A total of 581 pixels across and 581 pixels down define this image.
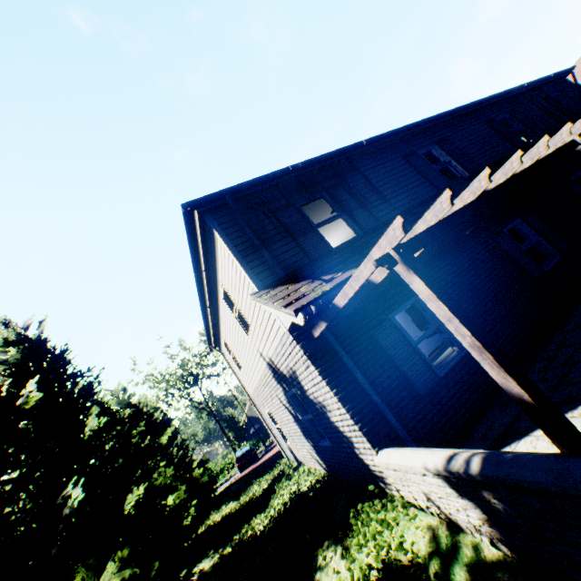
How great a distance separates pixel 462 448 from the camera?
16.8ft

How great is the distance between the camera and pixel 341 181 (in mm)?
8031

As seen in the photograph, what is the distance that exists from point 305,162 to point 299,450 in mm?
9656

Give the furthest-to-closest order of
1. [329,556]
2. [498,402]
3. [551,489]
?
[498,402] → [329,556] → [551,489]

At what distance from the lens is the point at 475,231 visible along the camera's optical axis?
8078mm

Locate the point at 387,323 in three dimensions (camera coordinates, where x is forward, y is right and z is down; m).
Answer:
(6.20, 2.06, 0.71)

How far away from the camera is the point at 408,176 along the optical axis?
28.5 ft

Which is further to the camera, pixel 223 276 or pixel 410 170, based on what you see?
pixel 410 170

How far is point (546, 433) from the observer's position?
2.47 meters

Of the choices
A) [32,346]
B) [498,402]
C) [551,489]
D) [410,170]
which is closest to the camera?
[551,489]

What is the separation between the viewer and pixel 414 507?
15.2 feet

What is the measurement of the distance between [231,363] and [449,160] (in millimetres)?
12367

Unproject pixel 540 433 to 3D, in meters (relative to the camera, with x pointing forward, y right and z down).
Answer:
(4.13, 3.55, 2.03)

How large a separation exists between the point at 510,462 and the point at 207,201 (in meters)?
6.35

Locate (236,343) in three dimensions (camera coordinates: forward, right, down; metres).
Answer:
(10.76, -2.00, 1.97)

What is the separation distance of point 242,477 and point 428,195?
1813 cm

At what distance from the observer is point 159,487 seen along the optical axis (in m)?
10.6

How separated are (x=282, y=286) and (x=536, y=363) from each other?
5517 millimetres

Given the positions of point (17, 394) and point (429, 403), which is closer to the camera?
point (429, 403)

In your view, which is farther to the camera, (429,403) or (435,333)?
(435,333)

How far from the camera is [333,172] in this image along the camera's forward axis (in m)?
8.12

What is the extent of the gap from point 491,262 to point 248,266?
21.1 feet

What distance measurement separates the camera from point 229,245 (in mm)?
6344
